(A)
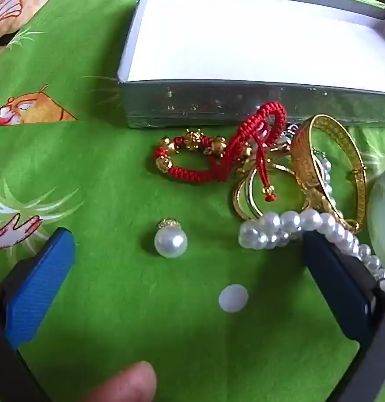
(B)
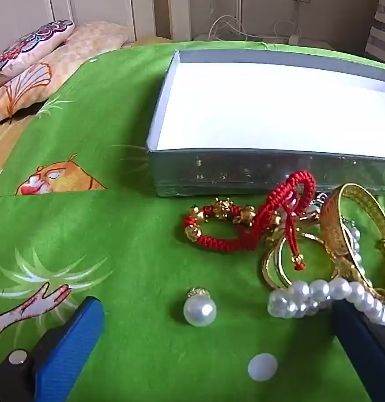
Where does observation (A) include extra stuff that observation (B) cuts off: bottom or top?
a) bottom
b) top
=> a
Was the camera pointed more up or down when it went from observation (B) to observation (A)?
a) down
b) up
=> a
